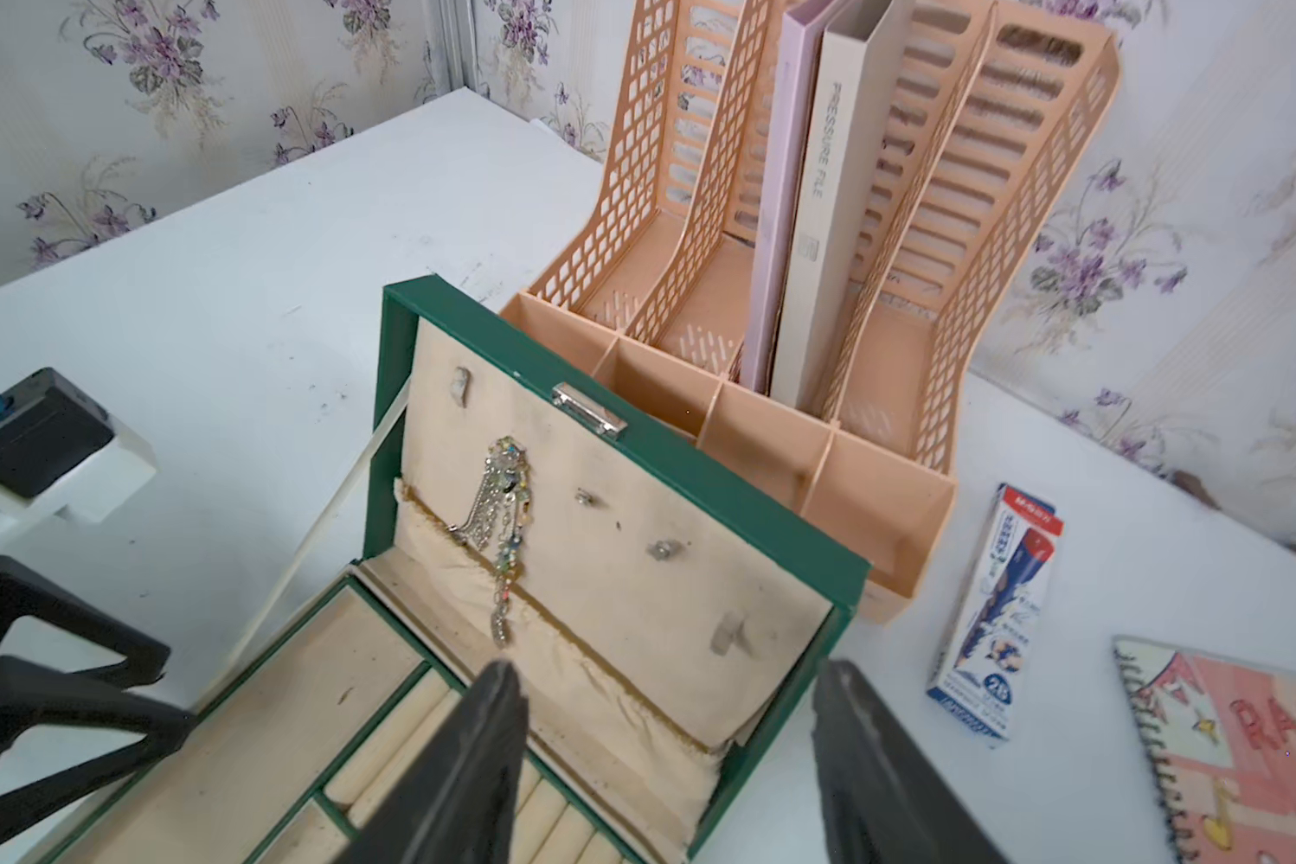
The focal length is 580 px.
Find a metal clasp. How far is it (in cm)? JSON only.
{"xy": [570, 400], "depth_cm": 23.0}
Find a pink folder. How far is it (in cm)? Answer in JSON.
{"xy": [806, 18], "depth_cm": 26.3}
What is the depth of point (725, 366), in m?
0.531
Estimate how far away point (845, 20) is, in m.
0.277
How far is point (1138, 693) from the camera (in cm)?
39.2
